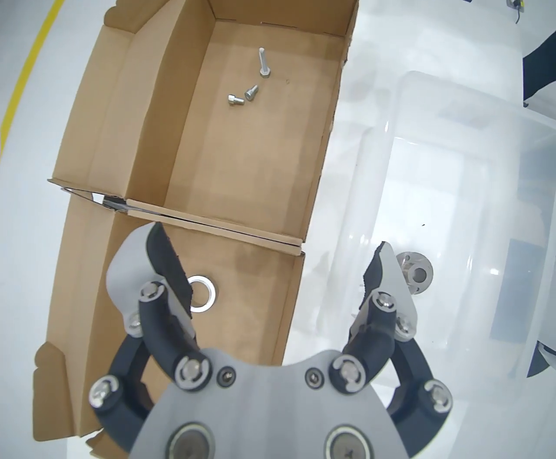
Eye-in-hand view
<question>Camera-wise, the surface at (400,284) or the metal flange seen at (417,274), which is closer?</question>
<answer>the surface at (400,284)</answer>
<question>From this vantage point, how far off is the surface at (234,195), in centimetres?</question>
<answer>about 29.3 cm</answer>
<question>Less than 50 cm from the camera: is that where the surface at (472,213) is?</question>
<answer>yes</answer>
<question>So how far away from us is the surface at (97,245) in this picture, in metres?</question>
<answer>about 0.250 m</answer>
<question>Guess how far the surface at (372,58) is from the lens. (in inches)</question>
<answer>about 11.3 in</answer>
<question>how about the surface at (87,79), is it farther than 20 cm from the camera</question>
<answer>yes</answer>
